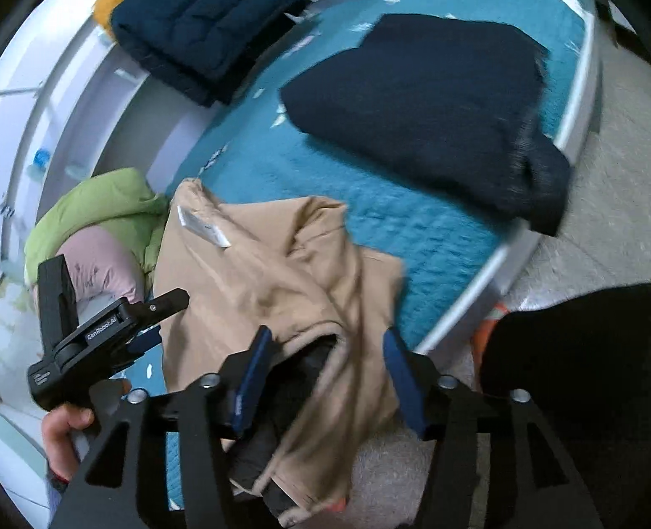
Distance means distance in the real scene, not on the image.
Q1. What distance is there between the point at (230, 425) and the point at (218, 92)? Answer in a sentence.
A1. The estimated distance from the point at (218, 92) to the point at (230, 425) is 96.7 cm.

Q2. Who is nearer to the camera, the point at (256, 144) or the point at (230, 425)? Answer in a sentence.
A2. Of the point at (256, 144) and the point at (230, 425), nearest the camera position is the point at (230, 425).

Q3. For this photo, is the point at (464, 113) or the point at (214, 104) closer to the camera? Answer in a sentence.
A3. Of the point at (464, 113) and the point at (214, 104), the camera is closer to the point at (464, 113).

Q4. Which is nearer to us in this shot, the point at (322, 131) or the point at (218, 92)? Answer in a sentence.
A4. Out of the point at (322, 131) and the point at (218, 92), closest to the camera is the point at (322, 131).

